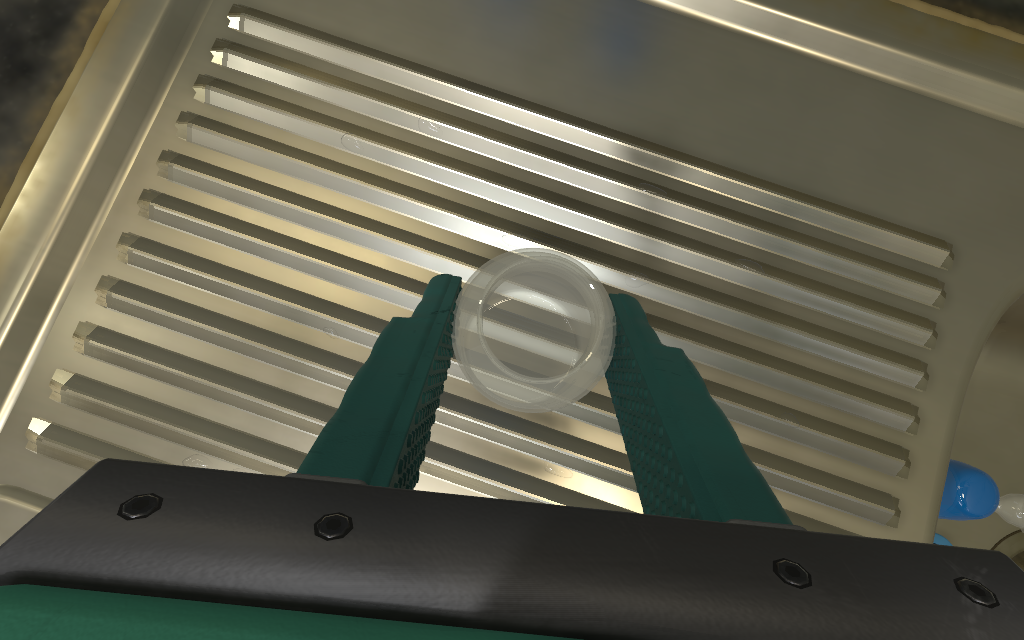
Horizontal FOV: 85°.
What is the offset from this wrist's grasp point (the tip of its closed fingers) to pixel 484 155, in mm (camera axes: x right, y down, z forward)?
(-22, -86, 91)

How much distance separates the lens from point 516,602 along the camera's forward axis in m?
0.062

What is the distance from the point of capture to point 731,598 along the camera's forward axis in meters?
0.066

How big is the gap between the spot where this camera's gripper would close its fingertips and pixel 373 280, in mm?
107

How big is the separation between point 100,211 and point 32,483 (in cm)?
13.6

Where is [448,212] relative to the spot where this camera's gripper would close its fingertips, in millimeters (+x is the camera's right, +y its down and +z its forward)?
(-40, -54, 80)

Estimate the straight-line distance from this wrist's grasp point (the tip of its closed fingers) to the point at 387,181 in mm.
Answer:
133

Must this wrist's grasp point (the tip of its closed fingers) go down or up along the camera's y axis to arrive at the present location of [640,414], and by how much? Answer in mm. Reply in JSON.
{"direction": "down", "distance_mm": 26}

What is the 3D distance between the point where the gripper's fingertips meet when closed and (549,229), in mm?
98

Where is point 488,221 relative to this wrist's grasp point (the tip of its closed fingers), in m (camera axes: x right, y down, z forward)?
(-0.020, -0.049, 0.081)

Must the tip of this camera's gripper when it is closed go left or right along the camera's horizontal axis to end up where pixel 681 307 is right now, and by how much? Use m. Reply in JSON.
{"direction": "right", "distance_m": 0.081}

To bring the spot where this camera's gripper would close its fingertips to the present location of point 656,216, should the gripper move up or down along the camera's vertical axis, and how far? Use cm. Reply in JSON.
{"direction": "up", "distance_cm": 5.3}

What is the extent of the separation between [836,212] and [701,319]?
0.309 ft

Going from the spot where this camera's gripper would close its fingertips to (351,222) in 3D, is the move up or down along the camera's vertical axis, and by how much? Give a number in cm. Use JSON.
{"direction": "up", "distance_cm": 4.8}

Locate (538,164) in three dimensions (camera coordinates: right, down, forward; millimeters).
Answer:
(14, -83, 296)

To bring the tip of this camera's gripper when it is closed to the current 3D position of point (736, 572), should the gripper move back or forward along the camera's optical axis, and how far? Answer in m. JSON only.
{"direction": "back", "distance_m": 0.138}

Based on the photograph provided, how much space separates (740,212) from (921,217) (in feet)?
0.329

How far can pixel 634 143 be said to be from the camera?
0.298 m

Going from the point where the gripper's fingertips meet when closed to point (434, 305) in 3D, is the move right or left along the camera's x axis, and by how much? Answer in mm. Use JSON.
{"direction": "left", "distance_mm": 31}

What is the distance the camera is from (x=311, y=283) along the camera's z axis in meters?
0.284
